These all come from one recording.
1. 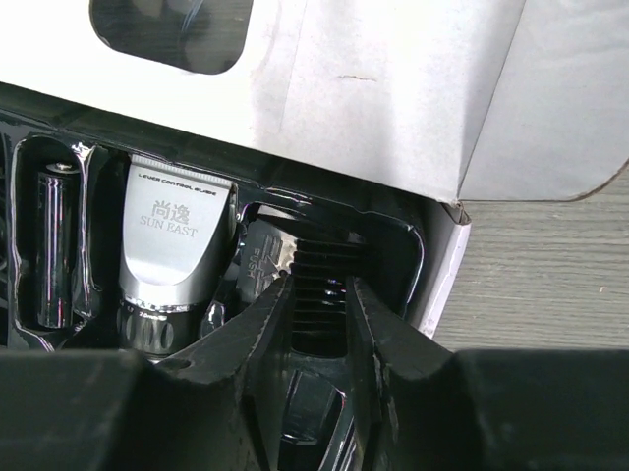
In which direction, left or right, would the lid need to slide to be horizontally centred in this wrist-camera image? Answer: left
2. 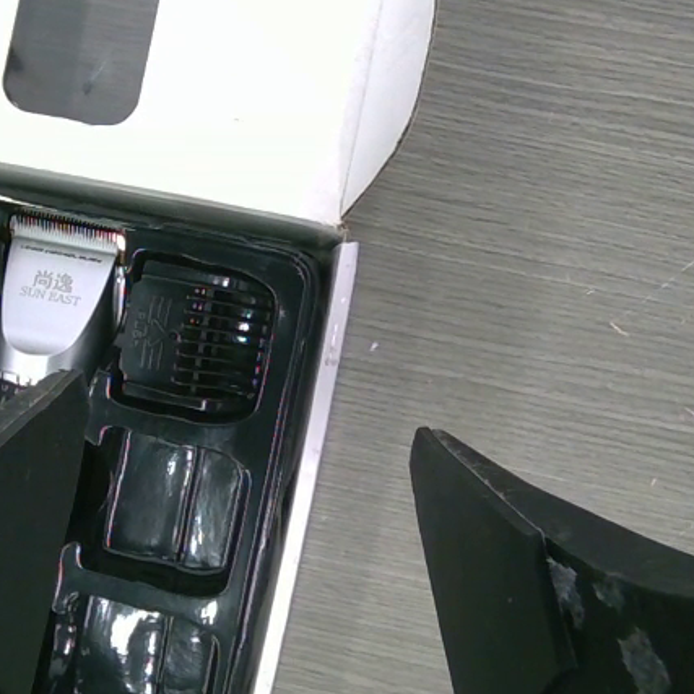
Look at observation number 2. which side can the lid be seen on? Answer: left
